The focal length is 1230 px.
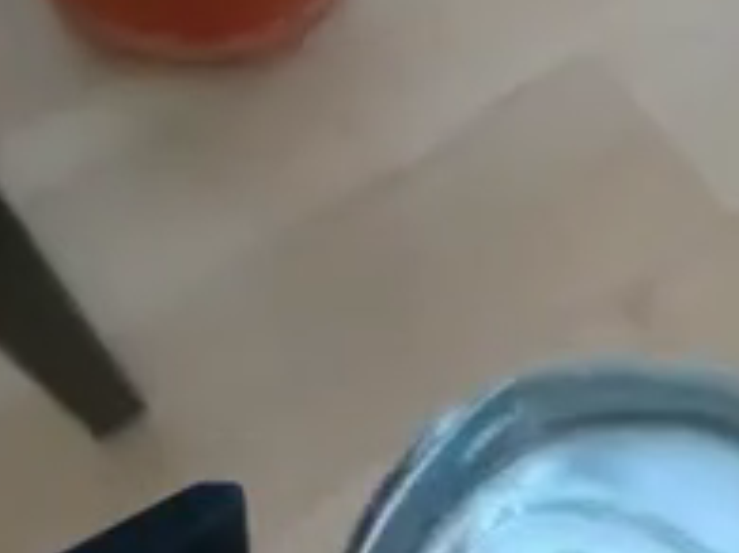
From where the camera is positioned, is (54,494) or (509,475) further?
(54,494)

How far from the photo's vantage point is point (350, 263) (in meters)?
0.24

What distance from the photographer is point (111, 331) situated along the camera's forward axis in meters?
0.24

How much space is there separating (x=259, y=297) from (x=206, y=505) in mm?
140

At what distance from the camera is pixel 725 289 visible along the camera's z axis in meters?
0.24

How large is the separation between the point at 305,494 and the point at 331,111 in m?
0.08

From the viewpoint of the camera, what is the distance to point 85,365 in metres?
0.19

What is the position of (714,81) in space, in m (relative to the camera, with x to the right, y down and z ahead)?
(0.074, -0.042, 0.258)

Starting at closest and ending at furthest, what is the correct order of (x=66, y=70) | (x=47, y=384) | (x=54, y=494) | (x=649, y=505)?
1. (x=649, y=505)
2. (x=47, y=384)
3. (x=54, y=494)
4. (x=66, y=70)

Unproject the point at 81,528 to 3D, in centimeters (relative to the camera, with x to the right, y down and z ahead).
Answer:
(-5.1, 4.5, 22.5)

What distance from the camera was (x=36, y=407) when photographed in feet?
0.76

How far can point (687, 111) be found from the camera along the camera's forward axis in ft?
0.84

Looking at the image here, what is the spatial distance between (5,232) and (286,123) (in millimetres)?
117

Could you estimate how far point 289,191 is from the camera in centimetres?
24.7

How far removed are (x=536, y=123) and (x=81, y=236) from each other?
9.3 cm

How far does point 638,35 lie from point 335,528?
0.401ft

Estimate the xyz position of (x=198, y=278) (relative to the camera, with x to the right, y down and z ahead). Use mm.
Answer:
(-32, 1, 241)

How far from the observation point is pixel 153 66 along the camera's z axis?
255mm

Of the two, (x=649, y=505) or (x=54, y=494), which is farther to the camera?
(x=54, y=494)

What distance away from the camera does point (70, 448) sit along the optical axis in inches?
9.06

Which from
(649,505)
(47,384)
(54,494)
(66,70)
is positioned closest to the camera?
(649,505)

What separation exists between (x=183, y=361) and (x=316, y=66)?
0.220 feet
